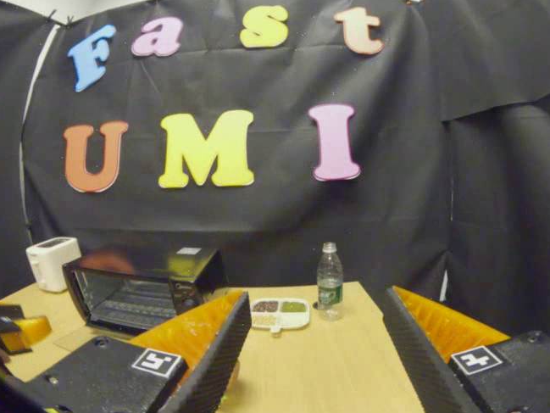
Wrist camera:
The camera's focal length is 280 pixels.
Can you tell me whether the surface at 268,380 or the surface at 223,84 is closer to the camera? Tell me briefly. -> The surface at 268,380.
please estimate depth for the surface at 204,372
Report lengths in centimeters. Tell me briefly. -> I'd estimate 7.8 centimetres.
In this photo, does the surface at 511,262 lie less than 100 centimetres from the point the shot was taken from? -> yep
What is the distance between the camera and the surface at 143,126, in centimeters? Tell me briefly. -> It's about 90.8 centimetres away.
How far does the camera sit from the surface at 405,60, in centimeters? Tell me briefly. -> About 85.2 centimetres from the camera.
Checking: how far is the surface at 277,295 from my camera right now, in centimeters? Tell me briefly. -> It's about 81.7 centimetres away.
